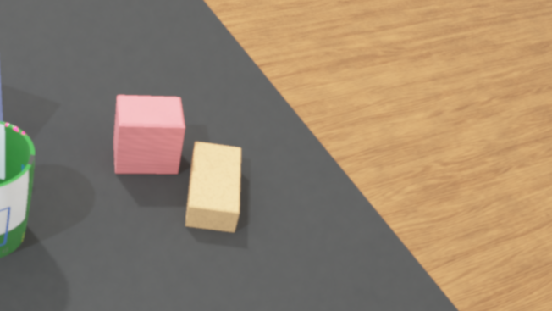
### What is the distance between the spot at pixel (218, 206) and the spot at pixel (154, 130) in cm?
6.1

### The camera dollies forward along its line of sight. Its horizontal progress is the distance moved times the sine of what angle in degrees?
48

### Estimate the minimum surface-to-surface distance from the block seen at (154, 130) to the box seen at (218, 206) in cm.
0.8

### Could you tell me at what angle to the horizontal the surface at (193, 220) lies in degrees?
90

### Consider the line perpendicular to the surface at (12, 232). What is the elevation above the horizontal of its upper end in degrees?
7

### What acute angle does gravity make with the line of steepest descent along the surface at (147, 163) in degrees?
0

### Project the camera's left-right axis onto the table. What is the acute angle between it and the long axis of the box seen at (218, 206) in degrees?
89

